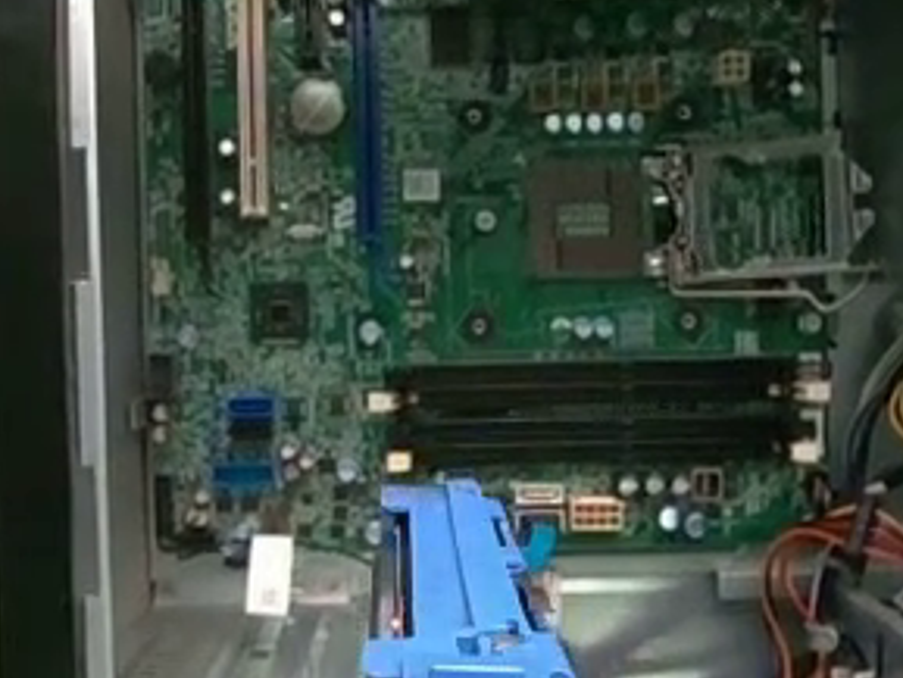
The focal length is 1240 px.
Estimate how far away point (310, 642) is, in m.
0.403
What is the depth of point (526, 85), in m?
0.444
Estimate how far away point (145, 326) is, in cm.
45.0
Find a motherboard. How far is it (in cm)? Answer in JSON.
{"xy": [501, 210], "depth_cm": 44.7}
